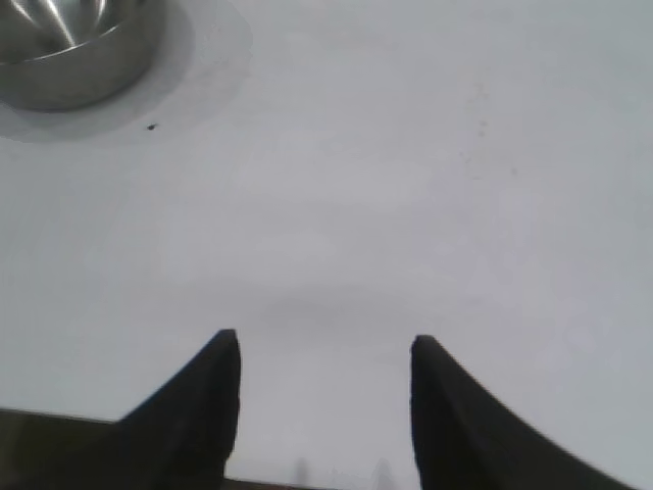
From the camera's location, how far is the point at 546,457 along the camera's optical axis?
7.4cm

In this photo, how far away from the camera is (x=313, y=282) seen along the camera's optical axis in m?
0.355

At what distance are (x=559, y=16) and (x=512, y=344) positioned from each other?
32.9 cm

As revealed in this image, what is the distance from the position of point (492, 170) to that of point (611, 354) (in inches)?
5.97

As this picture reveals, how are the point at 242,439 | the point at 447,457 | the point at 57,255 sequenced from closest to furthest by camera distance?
the point at 447,457, the point at 242,439, the point at 57,255

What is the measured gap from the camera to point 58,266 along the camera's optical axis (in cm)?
36.8

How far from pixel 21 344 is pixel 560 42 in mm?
489

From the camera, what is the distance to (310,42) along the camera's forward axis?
48.2 cm

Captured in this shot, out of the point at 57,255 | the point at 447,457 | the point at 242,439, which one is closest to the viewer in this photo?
the point at 447,457

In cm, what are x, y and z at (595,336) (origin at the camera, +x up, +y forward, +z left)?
(-6.4, 33.0, -16.6)

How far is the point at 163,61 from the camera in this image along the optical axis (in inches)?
18.70

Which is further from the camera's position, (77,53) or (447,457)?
(77,53)

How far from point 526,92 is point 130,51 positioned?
0.329 meters

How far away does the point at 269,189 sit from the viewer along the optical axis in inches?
15.64

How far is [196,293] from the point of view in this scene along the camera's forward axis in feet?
1.159

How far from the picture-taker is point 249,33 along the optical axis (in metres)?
0.492

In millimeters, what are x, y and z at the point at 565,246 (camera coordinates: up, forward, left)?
(-9, 364, -163)

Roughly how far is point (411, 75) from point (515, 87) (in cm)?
8.8

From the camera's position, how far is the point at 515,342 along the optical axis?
33.0 cm

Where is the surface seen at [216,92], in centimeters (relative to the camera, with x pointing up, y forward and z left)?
(12.2, 45.4, 9.8)

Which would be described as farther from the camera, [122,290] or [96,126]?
[96,126]

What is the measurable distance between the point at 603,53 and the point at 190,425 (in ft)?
1.636

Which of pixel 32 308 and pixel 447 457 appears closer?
pixel 447 457
